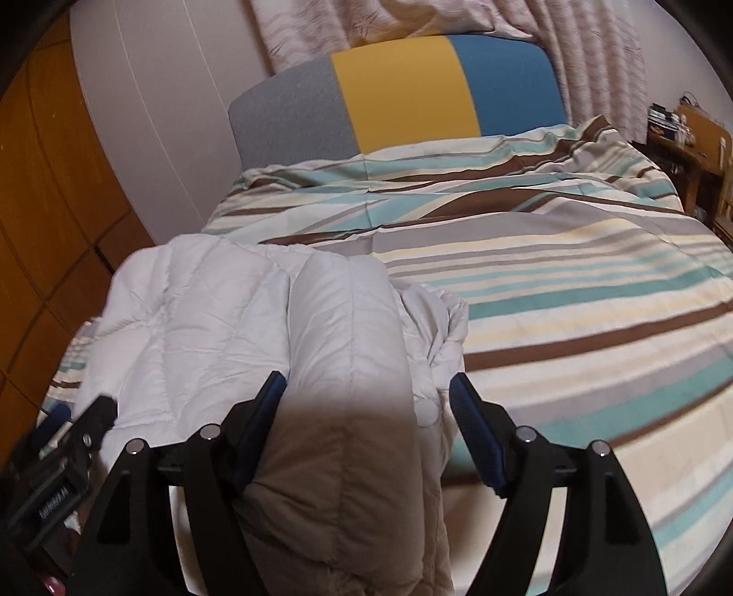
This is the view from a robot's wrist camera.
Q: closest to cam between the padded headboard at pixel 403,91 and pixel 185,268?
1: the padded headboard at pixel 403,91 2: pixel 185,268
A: 2
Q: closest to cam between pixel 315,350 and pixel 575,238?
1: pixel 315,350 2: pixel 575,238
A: 1
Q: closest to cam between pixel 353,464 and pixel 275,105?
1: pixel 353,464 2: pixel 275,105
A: 1
